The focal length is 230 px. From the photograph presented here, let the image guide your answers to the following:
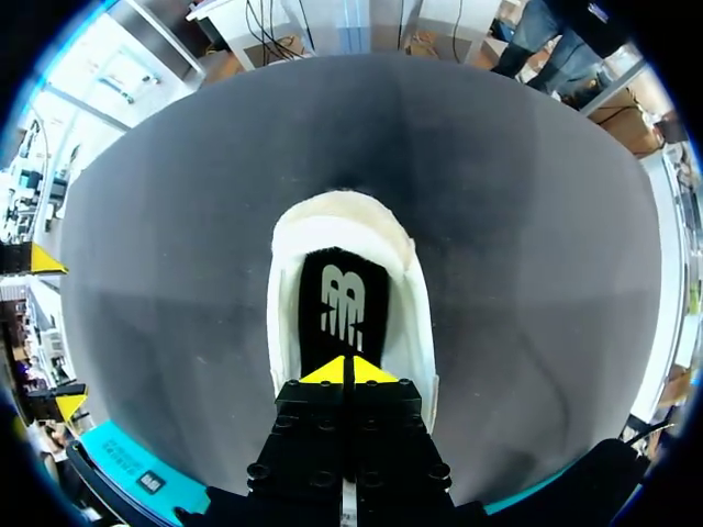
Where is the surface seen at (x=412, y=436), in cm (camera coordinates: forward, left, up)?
(6.0, -2.1, -5.6)

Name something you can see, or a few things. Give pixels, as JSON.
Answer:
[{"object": "black insole", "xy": [342, 295]}]

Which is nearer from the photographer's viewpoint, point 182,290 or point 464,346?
point 464,346

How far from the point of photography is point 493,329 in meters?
0.180

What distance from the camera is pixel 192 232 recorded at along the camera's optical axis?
20.3 centimetres

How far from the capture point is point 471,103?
0.591 ft

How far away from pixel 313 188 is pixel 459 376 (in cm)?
21.6

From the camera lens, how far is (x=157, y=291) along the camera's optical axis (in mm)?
208

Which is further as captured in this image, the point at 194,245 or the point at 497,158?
the point at 194,245

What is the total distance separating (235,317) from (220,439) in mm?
183

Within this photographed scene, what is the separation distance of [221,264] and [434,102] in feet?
0.885

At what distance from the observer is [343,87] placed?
19.1cm

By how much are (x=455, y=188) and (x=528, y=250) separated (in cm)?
9.7

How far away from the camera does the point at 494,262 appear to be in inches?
7.09

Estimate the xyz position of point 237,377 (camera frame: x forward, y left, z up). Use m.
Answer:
(0.199, 0.114, -0.111)

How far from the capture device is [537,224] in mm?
175

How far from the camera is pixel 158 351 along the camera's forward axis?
0.209 m

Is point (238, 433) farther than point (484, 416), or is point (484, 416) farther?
point (238, 433)
